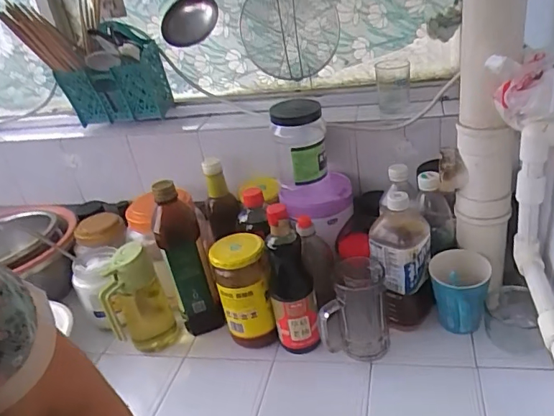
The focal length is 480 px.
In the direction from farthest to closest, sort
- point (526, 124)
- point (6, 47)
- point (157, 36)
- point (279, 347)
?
point (6, 47)
point (157, 36)
point (279, 347)
point (526, 124)

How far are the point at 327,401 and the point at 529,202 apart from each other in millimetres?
414

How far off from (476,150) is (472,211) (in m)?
0.099

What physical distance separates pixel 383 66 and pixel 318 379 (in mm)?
535

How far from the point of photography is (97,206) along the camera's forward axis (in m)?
1.032

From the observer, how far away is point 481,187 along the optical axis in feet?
2.214

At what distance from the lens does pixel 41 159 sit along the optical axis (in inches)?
41.28

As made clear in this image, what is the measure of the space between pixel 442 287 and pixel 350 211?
20.3cm

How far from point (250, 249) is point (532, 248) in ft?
1.295

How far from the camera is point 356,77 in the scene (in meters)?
0.872

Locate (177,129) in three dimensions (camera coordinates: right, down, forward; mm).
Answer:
(-195, -153, 958)

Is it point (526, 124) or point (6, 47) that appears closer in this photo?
point (526, 124)

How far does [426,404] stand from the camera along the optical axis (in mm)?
695

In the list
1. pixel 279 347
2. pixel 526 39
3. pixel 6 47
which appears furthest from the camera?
pixel 6 47

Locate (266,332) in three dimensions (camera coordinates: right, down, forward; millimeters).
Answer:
(-16, 196, 758)

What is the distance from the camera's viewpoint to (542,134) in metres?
0.572

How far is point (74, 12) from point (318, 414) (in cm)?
85.5

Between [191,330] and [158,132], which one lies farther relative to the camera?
[158,132]

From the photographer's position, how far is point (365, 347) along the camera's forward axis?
0.716m

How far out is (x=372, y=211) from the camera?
2.792 feet

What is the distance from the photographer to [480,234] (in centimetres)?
70.9

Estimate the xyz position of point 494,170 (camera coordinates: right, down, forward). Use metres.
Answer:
(0.303, -0.052, 0.650)

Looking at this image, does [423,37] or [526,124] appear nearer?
[526,124]
